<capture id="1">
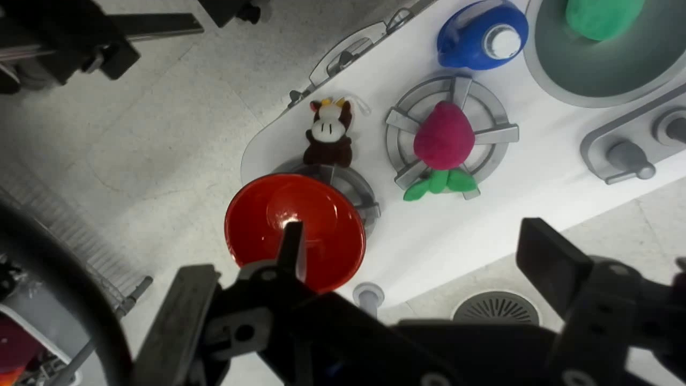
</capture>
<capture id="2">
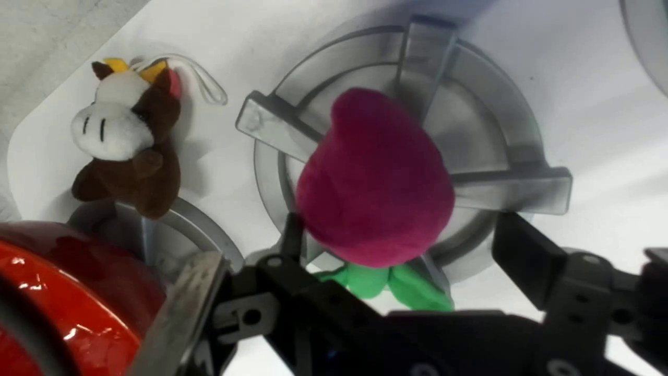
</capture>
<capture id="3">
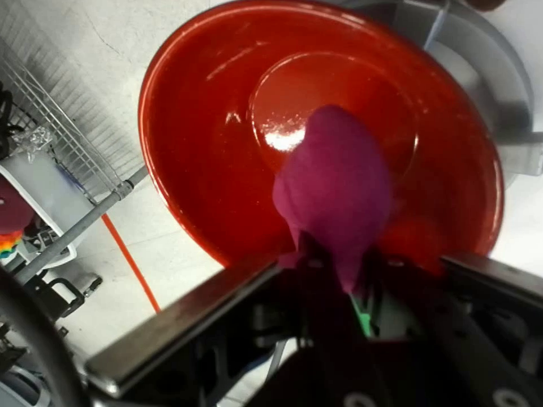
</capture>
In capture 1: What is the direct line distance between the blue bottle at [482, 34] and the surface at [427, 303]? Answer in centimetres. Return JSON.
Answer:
{"estimate_cm": 94.7}
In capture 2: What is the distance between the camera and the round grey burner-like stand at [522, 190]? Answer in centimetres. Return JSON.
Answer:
{"estimate_cm": 14.8}
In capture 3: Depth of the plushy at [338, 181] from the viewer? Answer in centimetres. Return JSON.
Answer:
{"estimate_cm": 14.0}
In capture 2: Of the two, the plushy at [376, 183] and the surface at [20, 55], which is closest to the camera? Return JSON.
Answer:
{"estimate": "plushy at [376, 183]"}
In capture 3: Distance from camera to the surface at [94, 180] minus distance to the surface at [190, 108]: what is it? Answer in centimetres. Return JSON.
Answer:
{"estimate_cm": 93.2}
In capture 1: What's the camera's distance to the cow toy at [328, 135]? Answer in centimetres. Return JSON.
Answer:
{"estimate_cm": 42.0}
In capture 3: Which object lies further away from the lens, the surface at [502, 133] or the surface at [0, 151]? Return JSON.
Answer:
{"estimate": "surface at [0, 151]"}
